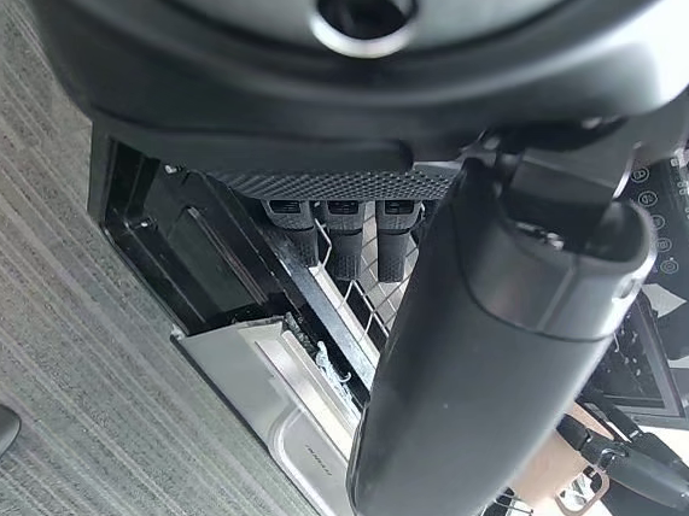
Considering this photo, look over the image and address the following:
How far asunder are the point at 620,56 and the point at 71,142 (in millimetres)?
750

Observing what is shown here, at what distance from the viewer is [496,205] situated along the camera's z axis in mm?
51

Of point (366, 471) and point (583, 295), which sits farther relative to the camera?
point (366, 471)

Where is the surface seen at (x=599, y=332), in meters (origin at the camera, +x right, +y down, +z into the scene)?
(0.038, 0.011, 0.051)

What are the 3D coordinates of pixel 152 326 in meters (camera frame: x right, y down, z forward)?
(-0.318, 0.115, 0.638)

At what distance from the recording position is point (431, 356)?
0.194 ft

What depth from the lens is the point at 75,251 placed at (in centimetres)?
60.2

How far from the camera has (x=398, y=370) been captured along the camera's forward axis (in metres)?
0.066

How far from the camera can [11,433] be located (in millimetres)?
533

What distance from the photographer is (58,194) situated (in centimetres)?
60.1

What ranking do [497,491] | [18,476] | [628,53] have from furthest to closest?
[18,476]
[497,491]
[628,53]

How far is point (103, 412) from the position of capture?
0.590m

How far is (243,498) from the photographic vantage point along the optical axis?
0.672 meters

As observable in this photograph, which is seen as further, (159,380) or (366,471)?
(159,380)

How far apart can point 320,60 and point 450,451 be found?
0.069 m

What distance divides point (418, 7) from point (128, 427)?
2.378 feet

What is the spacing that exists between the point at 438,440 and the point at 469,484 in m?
0.016

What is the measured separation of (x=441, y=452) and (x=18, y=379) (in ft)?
2.272

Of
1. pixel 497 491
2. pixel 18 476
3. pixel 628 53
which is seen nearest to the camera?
pixel 628 53

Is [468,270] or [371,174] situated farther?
[371,174]

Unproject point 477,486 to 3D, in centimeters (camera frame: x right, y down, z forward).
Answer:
(2.7, 4.7, 7.2)

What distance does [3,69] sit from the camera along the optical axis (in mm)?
584
